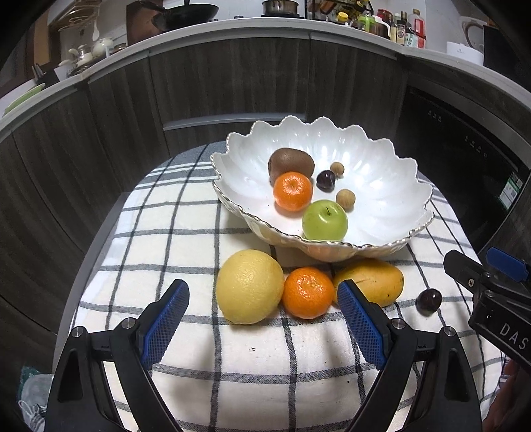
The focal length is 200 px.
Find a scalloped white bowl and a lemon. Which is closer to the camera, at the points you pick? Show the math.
Scalloped white bowl: at (390, 212), depth ≈ 23.9 cm
Lemon: at (249, 285), depth ≈ 14.4 cm
Depths: 14.4 < 23.9
Closer: lemon
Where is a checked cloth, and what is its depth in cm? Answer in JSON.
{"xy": [284, 372], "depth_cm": 13.5}
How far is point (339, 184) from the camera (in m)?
0.289
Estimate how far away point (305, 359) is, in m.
0.143
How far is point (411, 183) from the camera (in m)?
0.226
